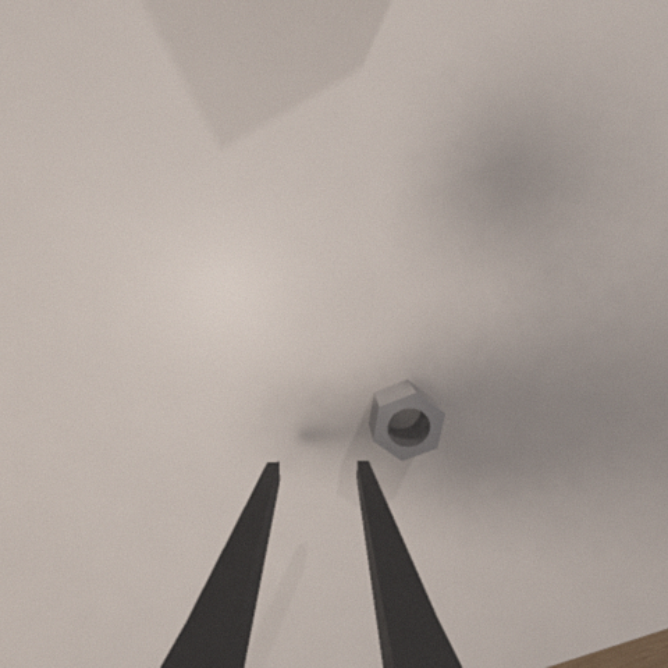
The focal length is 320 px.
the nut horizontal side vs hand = right
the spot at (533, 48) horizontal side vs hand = right
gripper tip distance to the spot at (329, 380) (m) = 0.03
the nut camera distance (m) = 0.13
